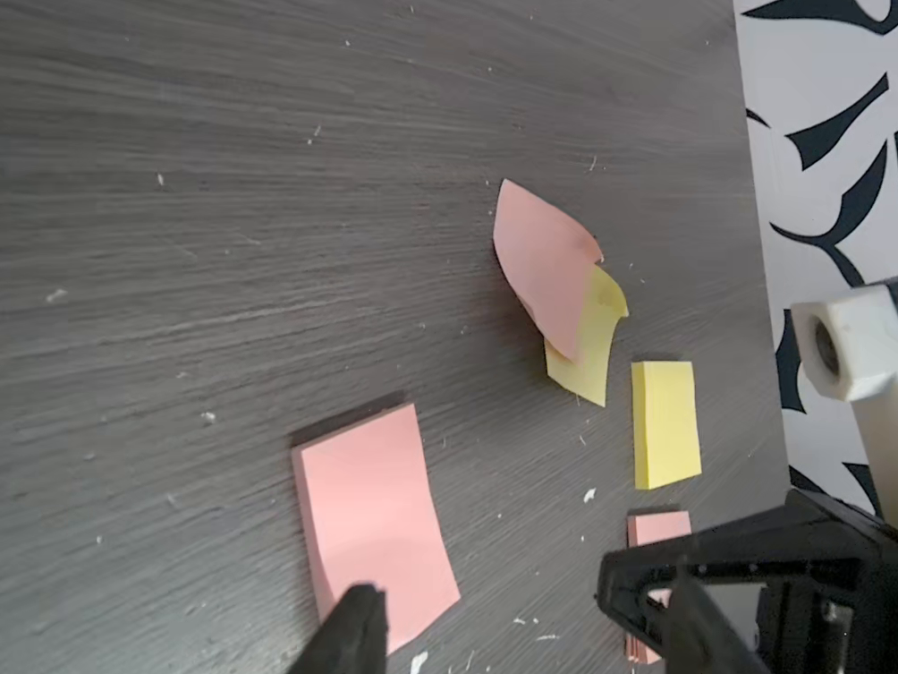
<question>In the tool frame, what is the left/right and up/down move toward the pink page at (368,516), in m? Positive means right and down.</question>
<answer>-0.054, 0.089</answer>
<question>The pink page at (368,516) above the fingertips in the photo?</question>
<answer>yes</answer>
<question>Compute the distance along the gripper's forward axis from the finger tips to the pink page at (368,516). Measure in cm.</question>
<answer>10.2</answer>
